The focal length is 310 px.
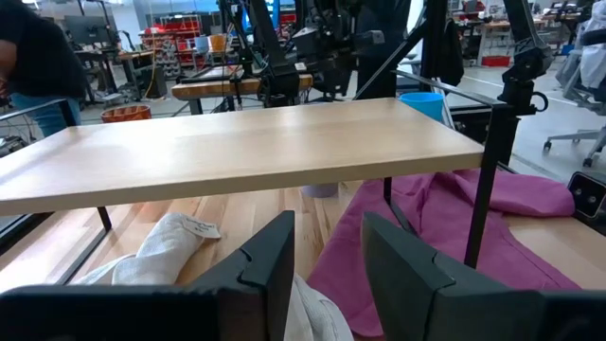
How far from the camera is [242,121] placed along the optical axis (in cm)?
33.1

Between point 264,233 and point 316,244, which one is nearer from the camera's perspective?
point 264,233

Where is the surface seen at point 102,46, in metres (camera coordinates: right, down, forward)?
(-2.420, -1.513, 3.631)

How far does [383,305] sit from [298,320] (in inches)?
6.86

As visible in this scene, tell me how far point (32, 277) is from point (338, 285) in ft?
1.140

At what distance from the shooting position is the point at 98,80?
13.431 ft

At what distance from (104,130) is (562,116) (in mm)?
3991

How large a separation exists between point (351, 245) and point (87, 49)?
175.99 inches

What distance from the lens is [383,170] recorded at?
0.211 metres

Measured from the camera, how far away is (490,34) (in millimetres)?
4056

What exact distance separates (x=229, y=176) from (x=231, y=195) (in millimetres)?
286

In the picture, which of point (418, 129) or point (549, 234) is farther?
point (549, 234)

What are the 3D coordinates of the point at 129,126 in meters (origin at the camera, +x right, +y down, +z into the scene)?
(-0.200, -0.053, 0.347)

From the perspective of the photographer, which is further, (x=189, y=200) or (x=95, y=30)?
(x=95, y=30)

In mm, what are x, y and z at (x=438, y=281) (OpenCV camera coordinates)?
(27, 22, 61)

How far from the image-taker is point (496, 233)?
355 mm

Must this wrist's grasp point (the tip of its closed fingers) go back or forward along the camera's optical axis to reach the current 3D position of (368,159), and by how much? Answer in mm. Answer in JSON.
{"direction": "forward", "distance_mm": 106}

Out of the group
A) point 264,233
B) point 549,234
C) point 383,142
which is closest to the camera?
point 264,233

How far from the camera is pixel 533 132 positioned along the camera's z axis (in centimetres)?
285.8

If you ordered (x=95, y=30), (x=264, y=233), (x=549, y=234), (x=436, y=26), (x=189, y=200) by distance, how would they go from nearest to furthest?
1. (x=264, y=233)
2. (x=549, y=234)
3. (x=189, y=200)
4. (x=436, y=26)
5. (x=95, y=30)

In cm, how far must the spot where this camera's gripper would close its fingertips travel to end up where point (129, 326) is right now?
8.0

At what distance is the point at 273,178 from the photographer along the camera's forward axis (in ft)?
0.684

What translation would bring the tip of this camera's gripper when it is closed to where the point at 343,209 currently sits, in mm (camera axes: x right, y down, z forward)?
(43, 32, 317)

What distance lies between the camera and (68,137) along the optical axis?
1.067ft

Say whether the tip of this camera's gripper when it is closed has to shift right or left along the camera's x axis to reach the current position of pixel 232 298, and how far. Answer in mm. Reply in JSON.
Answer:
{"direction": "left", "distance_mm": 19}

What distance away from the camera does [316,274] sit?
0.308 m

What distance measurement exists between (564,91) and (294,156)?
10.108 feet
